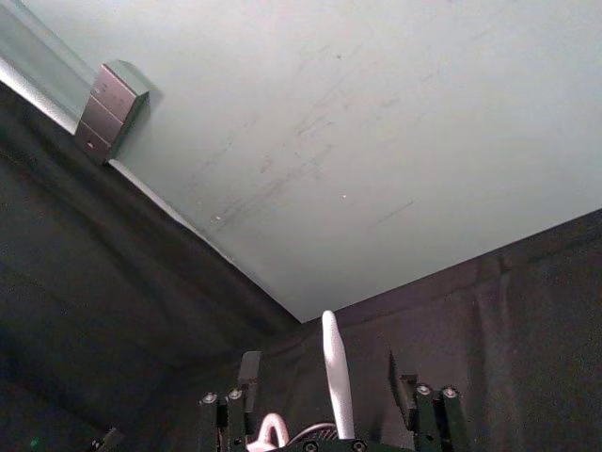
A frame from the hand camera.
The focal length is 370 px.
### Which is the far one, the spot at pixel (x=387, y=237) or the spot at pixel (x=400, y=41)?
The spot at pixel (x=387, y=237)

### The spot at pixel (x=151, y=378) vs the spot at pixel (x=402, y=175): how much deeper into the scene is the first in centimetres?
21.5 cm

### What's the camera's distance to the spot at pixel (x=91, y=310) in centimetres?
87.6 cm

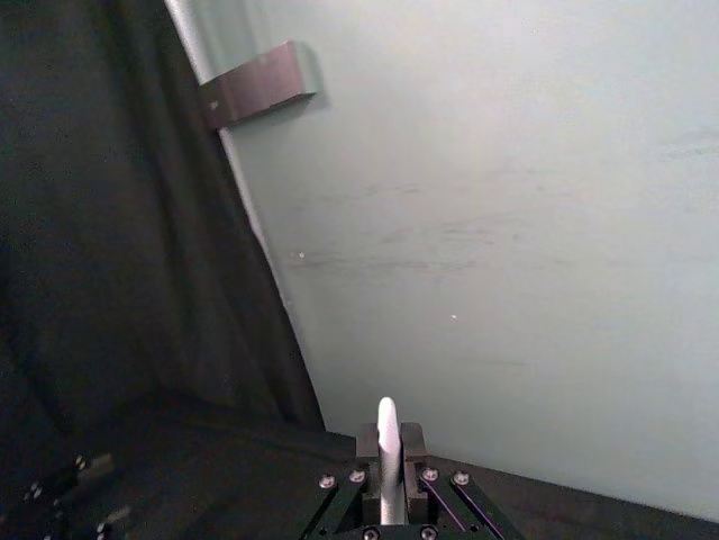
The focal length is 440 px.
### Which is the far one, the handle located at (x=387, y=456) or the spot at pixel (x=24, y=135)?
The spot at pixel (x=24, y=135)

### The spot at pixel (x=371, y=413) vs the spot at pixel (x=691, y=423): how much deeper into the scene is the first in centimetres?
36.0 cm

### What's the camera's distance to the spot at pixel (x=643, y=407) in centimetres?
68.1 cm

